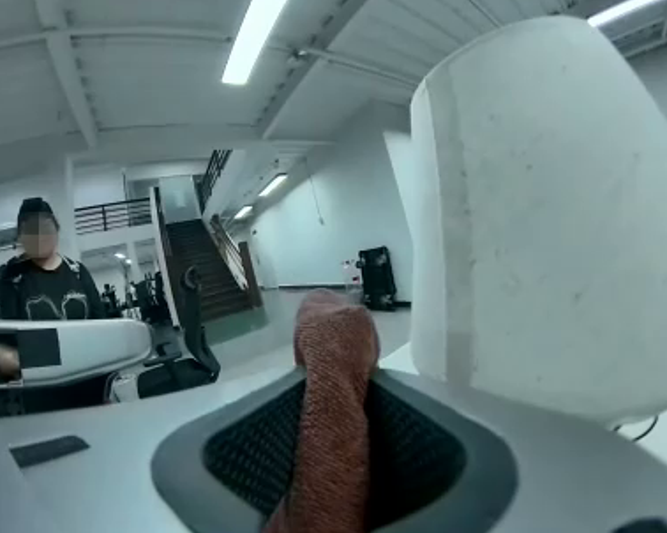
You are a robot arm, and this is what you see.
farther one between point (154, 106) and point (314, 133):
point (314, 133)
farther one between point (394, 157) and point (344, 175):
point (344, 175)
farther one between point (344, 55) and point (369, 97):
point (369, 97)
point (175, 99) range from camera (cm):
215
